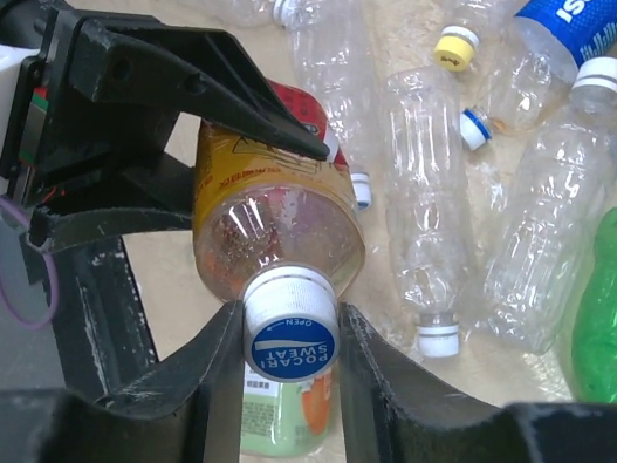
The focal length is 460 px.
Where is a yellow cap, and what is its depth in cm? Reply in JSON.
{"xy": [454, 52], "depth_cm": 35.5}
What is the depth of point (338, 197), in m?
0.17
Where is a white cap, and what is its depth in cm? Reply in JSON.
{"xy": [290, 331], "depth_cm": 13.0}
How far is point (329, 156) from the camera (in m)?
0.23
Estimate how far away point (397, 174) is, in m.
0.35
